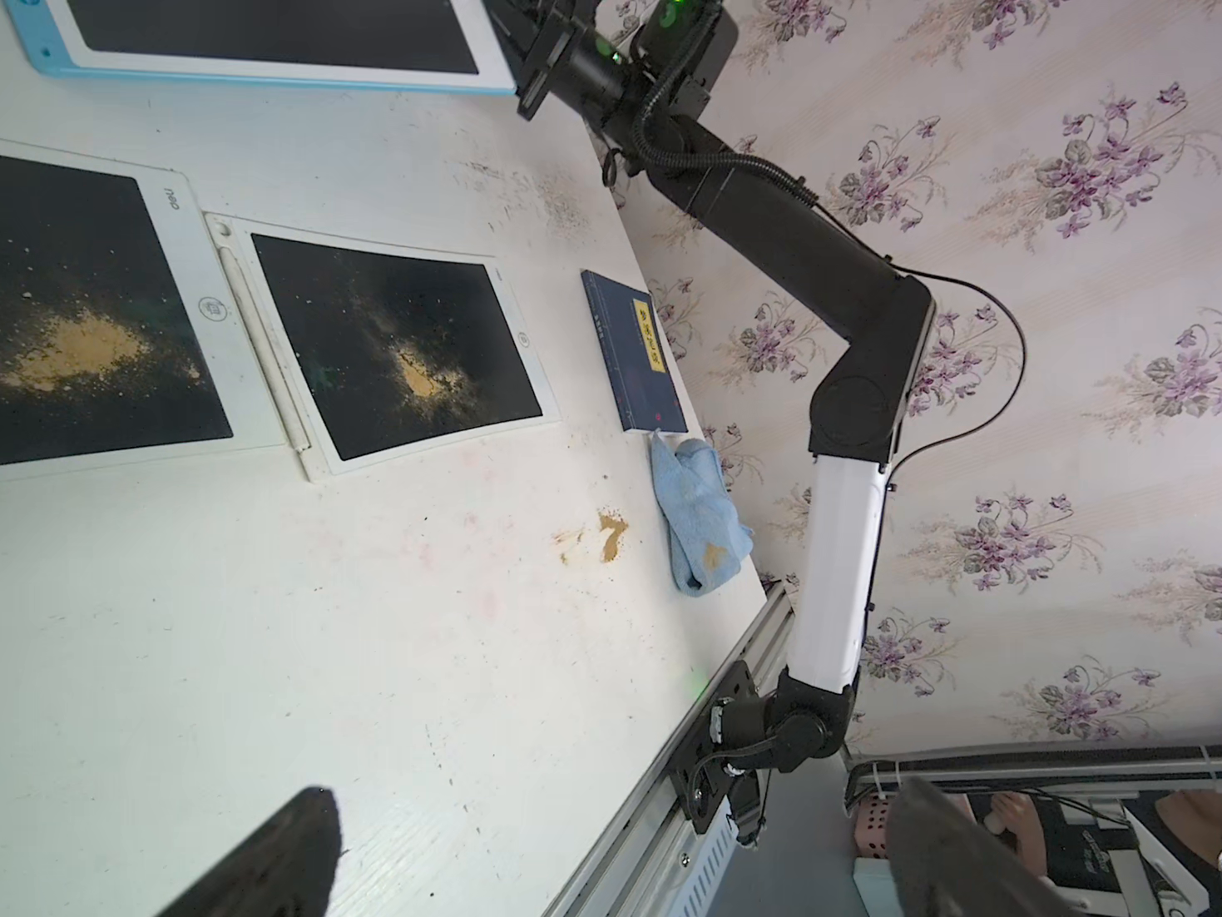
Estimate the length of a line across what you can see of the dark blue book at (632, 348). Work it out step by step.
Actual size ≈ 18.1 cm
Endpoints: (614, 281), (655, 429)
Apparent size = sqrt((655 - 614)^2 + (429 - 281)^2) = 154 px
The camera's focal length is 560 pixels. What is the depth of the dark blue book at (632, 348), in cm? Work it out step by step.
Distance = focal length * actual size / apparent size = 560 * 18.1 / 154 = 65.8 cm
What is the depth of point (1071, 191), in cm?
61.8
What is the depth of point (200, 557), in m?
0.275
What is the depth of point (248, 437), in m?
0.308
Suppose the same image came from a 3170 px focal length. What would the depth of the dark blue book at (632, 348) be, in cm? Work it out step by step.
Distance = focal length * actual size / apparent size = 3170 * 18.1 / 154 = 372.6 cm
